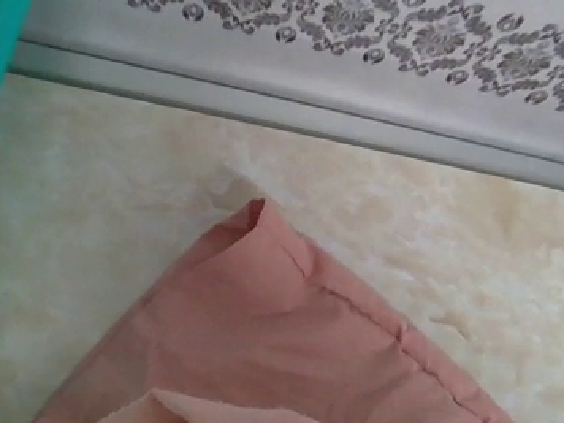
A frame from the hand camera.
(1) Depth reading at the spot at pixel column 327, row 252? No need to be exact.
Solution: It's 16 inches away.
(2) What's nearer the camera in this picture, the spot at pixel column 293, row 16 or the spot at pixel column 40, row 414?
Solution: Pretty sure it's the spot at pixel column 40, row 414.
(3) I'd like the distance from the camera to the spot at pixel column 328, row 331. No need to be exact.
Solution: About 15 inches.
(4) Estimate the camera's range to the spot at pixel column 259, row 102. No need to be exact.
Solution: Close to 17 inches.
